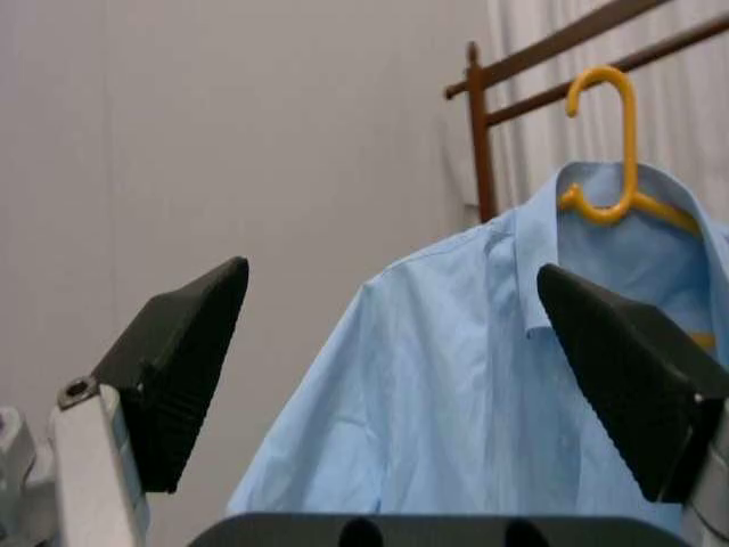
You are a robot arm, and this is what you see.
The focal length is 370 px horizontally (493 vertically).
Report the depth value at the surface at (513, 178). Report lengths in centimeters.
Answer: The depth is 120.8 centimeters.
